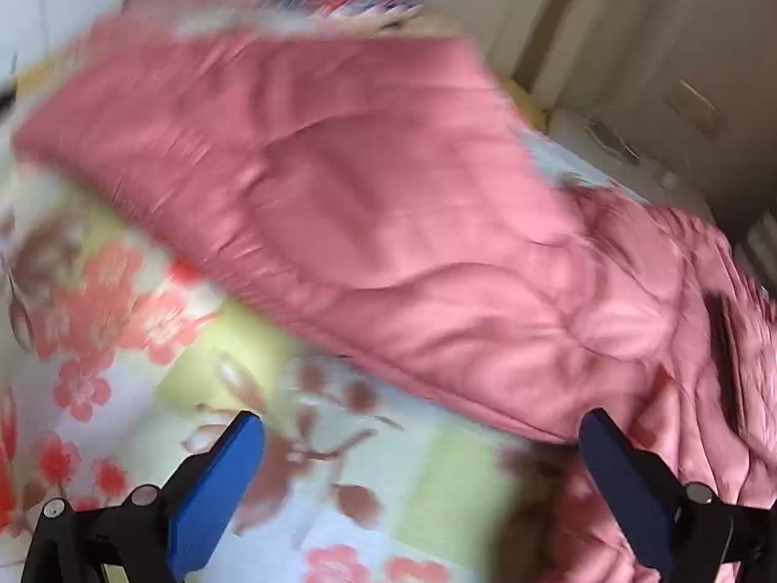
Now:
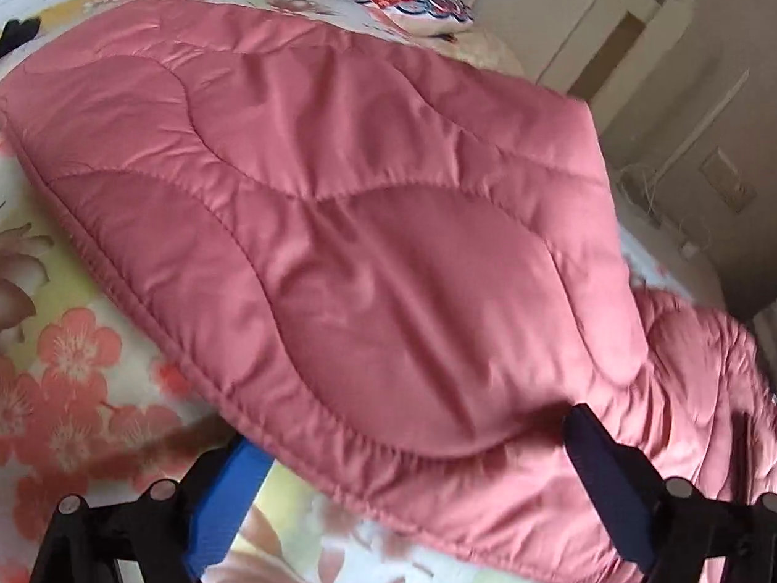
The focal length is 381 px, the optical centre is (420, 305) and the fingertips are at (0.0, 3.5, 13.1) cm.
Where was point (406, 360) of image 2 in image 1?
[331, 220]
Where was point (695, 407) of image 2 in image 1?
[650, 282]
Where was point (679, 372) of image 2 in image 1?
[623, 248]
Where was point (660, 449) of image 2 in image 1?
[598, 302]
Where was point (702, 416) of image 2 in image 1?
[659, 289]
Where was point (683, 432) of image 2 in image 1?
[631, 295]
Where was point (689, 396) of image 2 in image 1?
[640, 270]
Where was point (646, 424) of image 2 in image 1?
[580, 282]
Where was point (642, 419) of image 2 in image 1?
[573, 276]
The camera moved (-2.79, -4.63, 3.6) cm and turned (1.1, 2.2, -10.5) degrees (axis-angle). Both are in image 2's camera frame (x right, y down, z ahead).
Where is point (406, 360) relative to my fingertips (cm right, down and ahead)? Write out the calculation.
In image 1: (331, 220)
Lens distortion: small
Without the rotation = (331, 220) rotated by (-1.1, -2.2, 10.5) degrees = (332, 211)
Shift in y = 211 - 360 = -149 px
Pixels from centre = 211 - 305 = -94 px
Depth = (focal length * move down - pixels from centre * move ahead) / shift = (381 * (-4.63) - (-94) * 3.6) / (-149) = (-1764.03 - (-338.4)) / (-149) = -1425.63 / (-149) = 9.6 cm
Right of the camera = (x - centre x) * depth / focal length = (406 - 420) * 9.6 / 381 = -0.4 cm
Down from the camera = (y - centre y) * depth / focal length = (360 - 305) * 9.6 / 381 = 1.4 cm
Offset = (right, down, depth) - fingertips = (-0.4, 1.4, 9.6) - (0.0, 3.5, 13.1) = (-0.4, -2.1, -3.5) cm
Would the fingertips close on that exact spot? no
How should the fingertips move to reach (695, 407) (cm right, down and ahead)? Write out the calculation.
In image 1: (650, 282)
Lens distortion: too large to triangulate
Depth ≈ 18.1 cm
Right of the camera ≈ 16.7 cm
Down from the camera ≈ 6.2 cm
Offset = (right, down, depth) - fingertips = (16.7, 6.2, 18.1) - (0.0, 3.5, 13.1) = (16.7, 2.7, 5.0) cm
Would the fingertips close on that exact spot? no
